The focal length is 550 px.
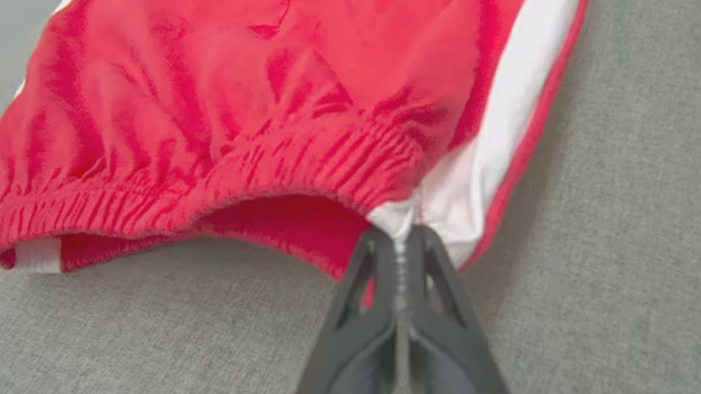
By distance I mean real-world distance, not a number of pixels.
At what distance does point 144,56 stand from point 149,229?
0.096 meters

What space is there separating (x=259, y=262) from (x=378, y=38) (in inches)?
3.94

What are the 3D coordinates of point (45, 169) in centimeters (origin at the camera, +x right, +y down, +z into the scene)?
(-11.6, -1.0, 22.5)

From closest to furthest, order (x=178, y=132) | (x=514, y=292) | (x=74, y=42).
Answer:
(x=514, y=292)
(x=178, y=132)
(x=74, y=42)

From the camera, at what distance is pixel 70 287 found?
22.6 cm

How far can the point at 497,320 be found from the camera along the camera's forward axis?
6.92 inches

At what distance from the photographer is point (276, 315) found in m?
0.194

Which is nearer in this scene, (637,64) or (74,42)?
(637,64)

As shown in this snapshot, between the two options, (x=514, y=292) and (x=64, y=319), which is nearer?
(x=514, y=292)

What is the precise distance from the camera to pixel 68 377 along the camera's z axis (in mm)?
202

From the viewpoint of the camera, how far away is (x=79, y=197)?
0.209 m

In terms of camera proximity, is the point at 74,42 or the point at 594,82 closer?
the point at 594,82

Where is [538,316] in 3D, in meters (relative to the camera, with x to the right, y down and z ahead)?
(0.061, 0.039, 0.174)

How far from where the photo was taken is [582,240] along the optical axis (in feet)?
0.609

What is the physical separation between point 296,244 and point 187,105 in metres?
0.085

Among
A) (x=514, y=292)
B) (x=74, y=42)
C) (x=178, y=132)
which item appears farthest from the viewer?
(x=74, y=42)

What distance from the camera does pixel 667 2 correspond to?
24.0 centimetres

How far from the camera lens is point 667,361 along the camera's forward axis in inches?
6.28

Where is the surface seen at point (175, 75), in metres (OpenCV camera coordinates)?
(-0.072, -0.050, 0.240)

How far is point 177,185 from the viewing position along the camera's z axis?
7.95 inches

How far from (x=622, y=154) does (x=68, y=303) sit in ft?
0.716

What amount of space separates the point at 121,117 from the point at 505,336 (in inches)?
6.57

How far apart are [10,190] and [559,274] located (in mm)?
206
